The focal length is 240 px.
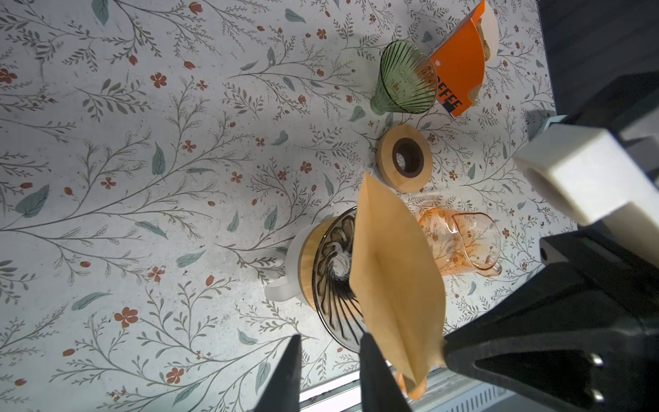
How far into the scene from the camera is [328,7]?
1.277 feet

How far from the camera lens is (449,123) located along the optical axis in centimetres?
45.8

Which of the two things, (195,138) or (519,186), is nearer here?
(195,138)

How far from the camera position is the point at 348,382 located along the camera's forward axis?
0.331 meters

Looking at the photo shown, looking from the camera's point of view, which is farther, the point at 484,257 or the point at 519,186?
the point at 519,186

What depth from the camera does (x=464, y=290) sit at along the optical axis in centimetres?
42.4

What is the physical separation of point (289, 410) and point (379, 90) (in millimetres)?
345

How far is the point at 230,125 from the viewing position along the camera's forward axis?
0.314 m

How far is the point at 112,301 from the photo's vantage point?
25.1 cm

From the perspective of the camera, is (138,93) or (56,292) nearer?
(56,292)

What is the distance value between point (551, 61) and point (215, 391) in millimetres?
1004

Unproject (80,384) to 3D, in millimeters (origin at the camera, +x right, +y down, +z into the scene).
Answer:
(-242, 162, 235)

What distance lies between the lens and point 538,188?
0.368 feet

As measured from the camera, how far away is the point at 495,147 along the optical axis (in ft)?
1.634

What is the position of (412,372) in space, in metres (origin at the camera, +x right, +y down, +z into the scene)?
(0.049, 0.092, 0.143)

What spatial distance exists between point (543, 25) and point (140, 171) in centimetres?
99.5

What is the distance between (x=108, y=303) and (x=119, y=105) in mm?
199
